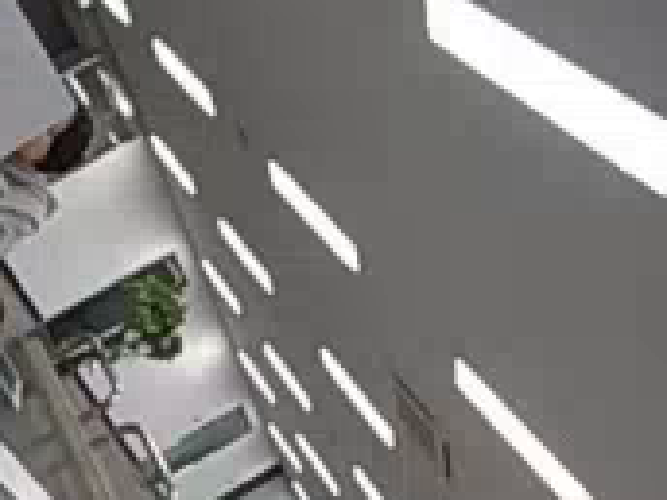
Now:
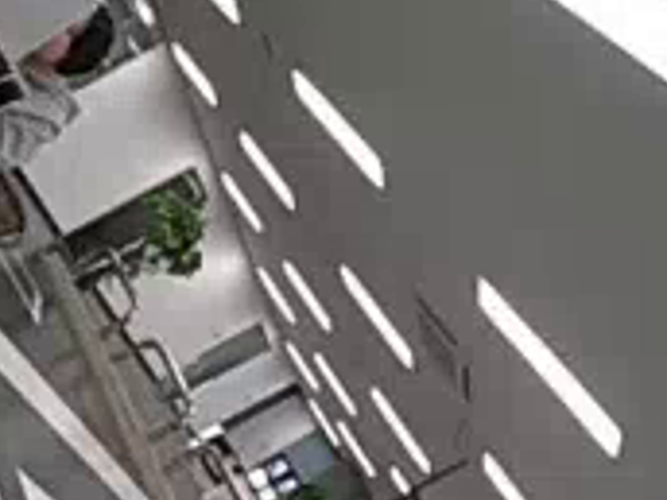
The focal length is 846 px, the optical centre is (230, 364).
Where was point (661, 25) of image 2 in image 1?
[615, 118]
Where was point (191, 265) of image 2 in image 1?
[171, 350]
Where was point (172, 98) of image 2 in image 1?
[151, 187]
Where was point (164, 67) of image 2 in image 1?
[143, 158]
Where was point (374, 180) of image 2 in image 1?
[349, 264]
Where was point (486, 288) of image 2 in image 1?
[461, 366]
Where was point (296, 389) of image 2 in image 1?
[279, 470]
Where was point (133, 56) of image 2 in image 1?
[113, 147]
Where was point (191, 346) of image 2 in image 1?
[172, 431]
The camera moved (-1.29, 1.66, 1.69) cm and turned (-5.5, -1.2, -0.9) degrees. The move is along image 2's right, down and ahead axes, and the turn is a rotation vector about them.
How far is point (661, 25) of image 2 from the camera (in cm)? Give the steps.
Match in image 1: (615, 118)
Lens distortion: small
Without the rotation = (615, 118) rotated by (5.5, 1.2, 0.9) degrees = (655, 31)
Shift in x = 655 - 661 = -6 px, too small to triangulate
Estimated depth ~ 249.7 cm
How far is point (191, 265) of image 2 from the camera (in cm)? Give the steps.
Match in image 1: (171, 350)
Lens distortion: small
Without the rotation = (171, 350) rotated by (5.5, 1.2, 0.9) degrees = (189, 268)
Shift in y = 268 - 265 = 3 px, too small to triangulate
Estimated depth ~ 860.4 cm
